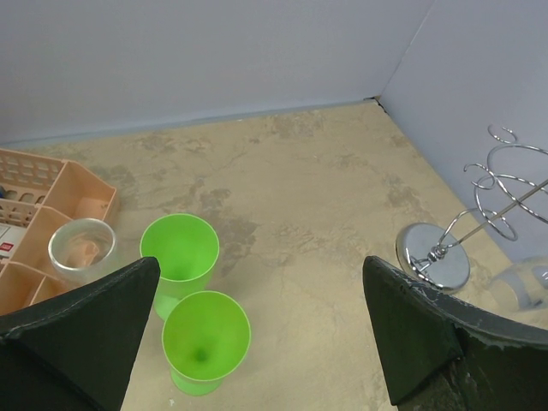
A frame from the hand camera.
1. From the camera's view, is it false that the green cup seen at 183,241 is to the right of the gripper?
Yes.
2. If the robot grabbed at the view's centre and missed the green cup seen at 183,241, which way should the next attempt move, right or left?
Left.
